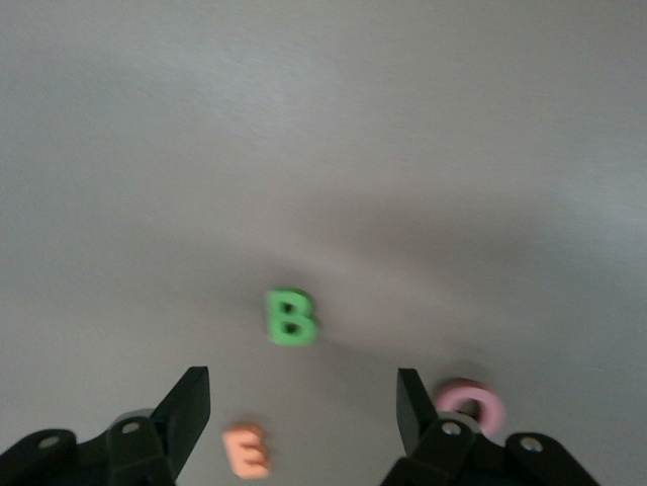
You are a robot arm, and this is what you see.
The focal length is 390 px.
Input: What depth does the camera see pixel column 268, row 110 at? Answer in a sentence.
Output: The camera is 202 millimeters from pixel column 268, row 110.
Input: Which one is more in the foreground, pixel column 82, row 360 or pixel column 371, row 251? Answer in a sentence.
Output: Pixel column 371, row 251 is in front.
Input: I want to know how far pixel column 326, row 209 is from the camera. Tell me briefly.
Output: Around 209 millimeters.
